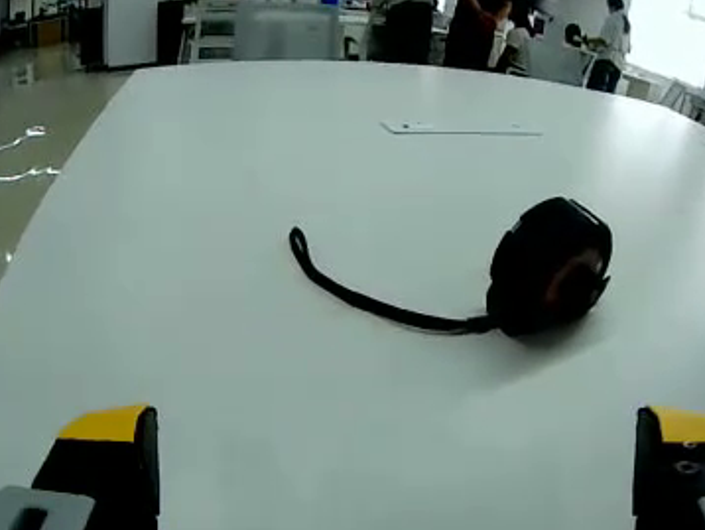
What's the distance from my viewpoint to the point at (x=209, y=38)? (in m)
2.588 m
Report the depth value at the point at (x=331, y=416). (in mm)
208 mm
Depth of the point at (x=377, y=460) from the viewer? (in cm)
18.8 cm
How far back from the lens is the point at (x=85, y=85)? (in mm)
3662 mm
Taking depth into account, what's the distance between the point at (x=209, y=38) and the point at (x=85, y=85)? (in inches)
90.0 in
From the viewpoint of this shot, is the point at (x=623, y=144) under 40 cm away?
no
